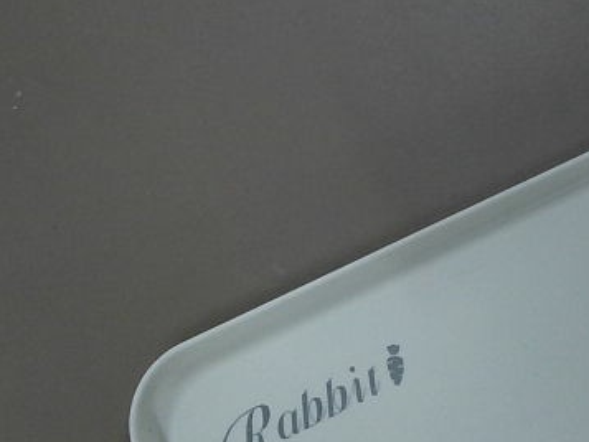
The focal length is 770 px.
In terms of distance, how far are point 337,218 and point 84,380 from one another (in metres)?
0.13

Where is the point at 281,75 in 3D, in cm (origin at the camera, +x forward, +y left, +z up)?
(37.1, 0.6, 6.9)

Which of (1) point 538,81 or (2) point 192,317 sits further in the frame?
(1) point 538,81

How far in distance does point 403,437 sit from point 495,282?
0.259 ft

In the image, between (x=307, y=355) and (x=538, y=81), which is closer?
(x=307, y=355)

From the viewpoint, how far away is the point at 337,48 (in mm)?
376

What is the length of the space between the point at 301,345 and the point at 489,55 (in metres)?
0.17

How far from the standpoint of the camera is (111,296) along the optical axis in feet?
1.10

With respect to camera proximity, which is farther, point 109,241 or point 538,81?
point 538,81

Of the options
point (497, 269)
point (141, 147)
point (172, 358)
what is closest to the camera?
point (172, 358)

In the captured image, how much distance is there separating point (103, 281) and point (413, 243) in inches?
5.38

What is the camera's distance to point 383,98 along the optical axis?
0.37 m

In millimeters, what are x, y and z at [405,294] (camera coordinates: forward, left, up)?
(332, -48, -32)

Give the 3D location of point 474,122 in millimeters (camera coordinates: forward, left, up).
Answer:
(362, -84, 45)

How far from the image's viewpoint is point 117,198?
35.0cm

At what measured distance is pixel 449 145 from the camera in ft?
1.17

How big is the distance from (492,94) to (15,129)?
224 millimetres

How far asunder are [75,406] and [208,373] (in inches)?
2.27

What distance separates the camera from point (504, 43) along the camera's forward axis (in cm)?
37.6

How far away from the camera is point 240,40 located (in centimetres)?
37.7

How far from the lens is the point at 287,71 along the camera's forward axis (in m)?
0.37

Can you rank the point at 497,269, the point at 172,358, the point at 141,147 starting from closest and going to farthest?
the point at 172,358
the point at 497,269
the point at 141,147

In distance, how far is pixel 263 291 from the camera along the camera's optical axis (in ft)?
1.10
